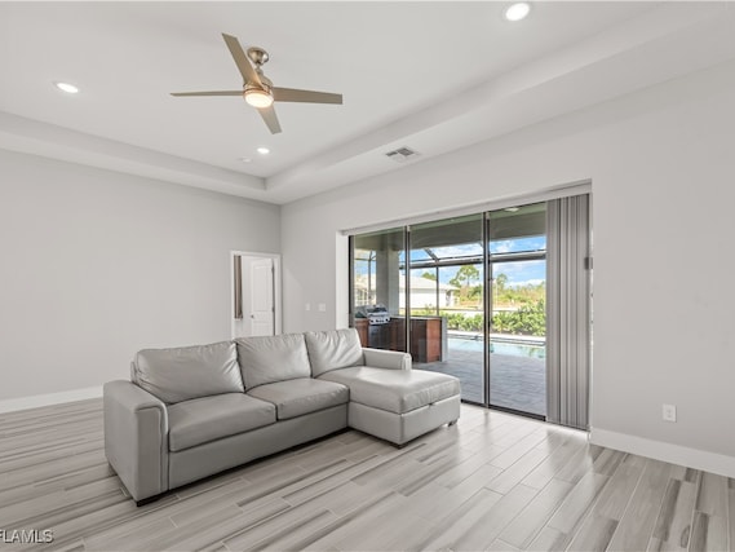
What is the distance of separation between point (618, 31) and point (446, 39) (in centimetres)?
111

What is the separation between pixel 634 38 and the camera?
8.03 ft

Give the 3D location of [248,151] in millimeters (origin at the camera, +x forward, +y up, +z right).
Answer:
(4856, 1544, -1474)

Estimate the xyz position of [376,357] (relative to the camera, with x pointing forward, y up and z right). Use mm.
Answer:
(4190, -881, 102)

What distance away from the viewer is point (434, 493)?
2.42 m

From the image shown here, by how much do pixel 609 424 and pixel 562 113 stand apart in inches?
105

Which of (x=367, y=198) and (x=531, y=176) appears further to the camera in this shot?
(x=367, y=198)

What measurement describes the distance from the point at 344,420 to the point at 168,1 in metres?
3.31

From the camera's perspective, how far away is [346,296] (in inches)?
233

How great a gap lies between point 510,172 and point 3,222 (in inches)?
212

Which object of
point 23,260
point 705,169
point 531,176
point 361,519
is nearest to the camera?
point 361,519

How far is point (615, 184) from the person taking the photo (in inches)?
122

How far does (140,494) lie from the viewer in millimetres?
2319

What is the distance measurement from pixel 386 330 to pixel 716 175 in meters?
3.84

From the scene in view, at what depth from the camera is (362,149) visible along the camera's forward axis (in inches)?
172

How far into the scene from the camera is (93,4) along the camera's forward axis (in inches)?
95.2

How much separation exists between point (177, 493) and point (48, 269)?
352cm

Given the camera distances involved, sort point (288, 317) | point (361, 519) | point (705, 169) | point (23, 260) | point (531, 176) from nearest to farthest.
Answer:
point (361, 519) < point (705, 169) < point (531, 176) < point (23, 260) < point (288, 317)

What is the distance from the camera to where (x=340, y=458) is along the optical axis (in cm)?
297

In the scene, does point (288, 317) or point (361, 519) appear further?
point (288, 317)

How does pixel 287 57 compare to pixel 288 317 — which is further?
pixel 288 317

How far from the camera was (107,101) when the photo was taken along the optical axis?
141 inches

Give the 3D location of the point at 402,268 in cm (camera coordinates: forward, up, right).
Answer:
(522, 11, 48)
